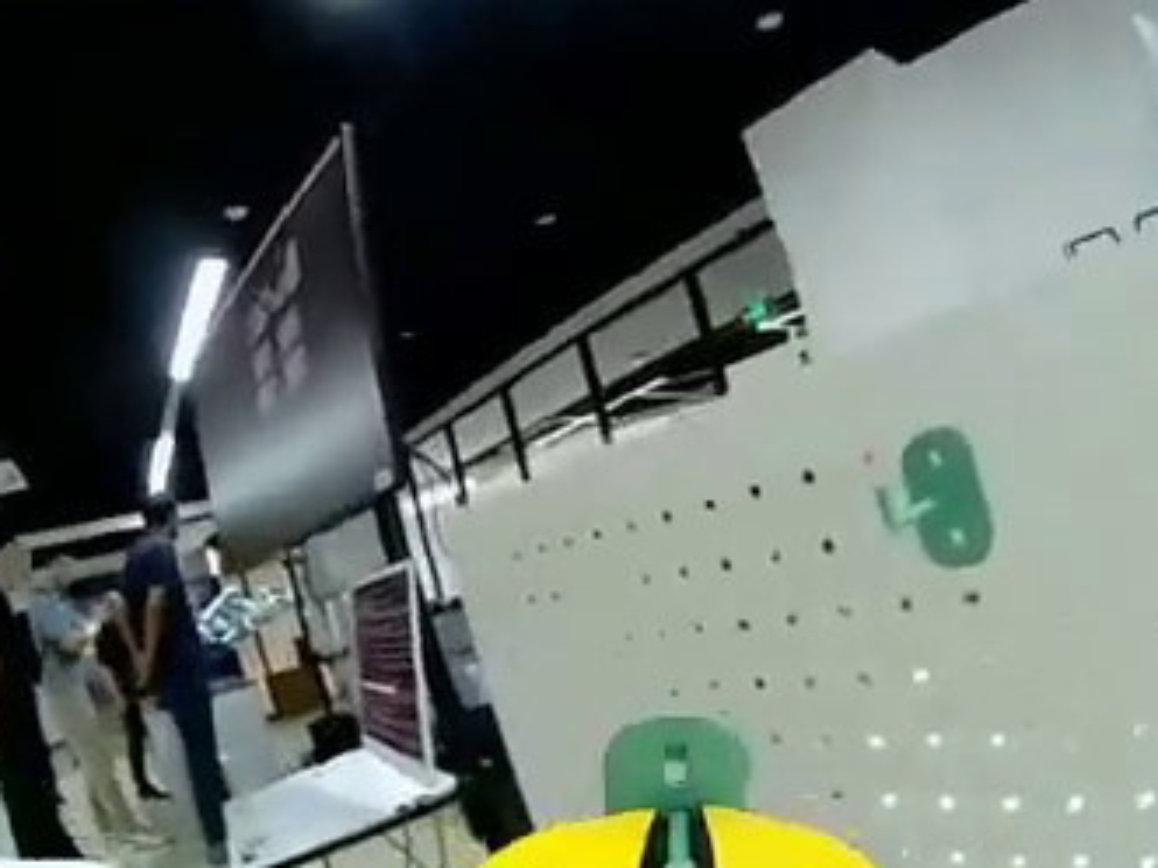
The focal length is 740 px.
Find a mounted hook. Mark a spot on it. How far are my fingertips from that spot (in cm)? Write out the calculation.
Where the fingertips would meet: at (727, 767), depth ≈ 12.8 cm
Mounted hook: at (935, 498), depth ≈ 23.0 cm
Forward = object depth - fingertip depth = 23.0 - 12.8 = 10.2 cm
Right of the fingertips ≈ 7.6 cm
Down from the fingertips ≈ -4.5 cm
Distance = sqrt(forward^2 + right^2 + down^2) = sqrt(10.2^2 + 7.6^2 + (-4.5)^2) = 13.5 cm
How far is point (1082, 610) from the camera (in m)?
0.20
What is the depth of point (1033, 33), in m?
2.18
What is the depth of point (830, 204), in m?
2.83
